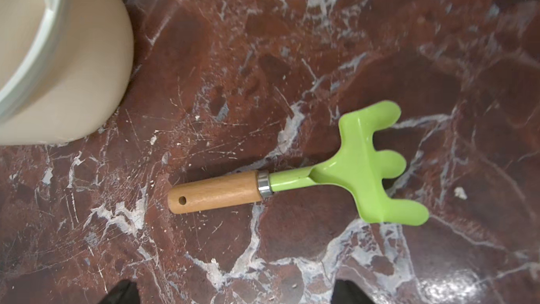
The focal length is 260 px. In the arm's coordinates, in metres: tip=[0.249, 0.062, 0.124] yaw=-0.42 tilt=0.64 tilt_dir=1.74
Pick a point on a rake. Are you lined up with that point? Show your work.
Rake: at (294, 183)
Going straight down, the gripper lands at: (295, 217)
Offset right in the picture ≈ 0.002 m
Offset up in the picture ≈ 0.026 m
Picture right, in the arm's axes = (cos(yaw), sin(yaw)) = (cos(-0.42), sin(-0.42)) = (0.913, -0.408)
Picture up, in the arm's axes = (-sin(yaw), cos(yaw)) = (0.408, 0.913)
Move = offset right · picture right + offset up · picture up = 0.002 · (0.913, -0.408) + 0.026 · (0.408, 0.913) = (0.012, 0.023) m
New position = tip + move = (0.249, 0.062) + (0.012, 0.023) = (0.261, 0.085) m
Distance to move = √(0.012² + 0.023²) = 0.026 m
Lined up (within 0.02 m)? 0.026 ≥ 0.02, so no
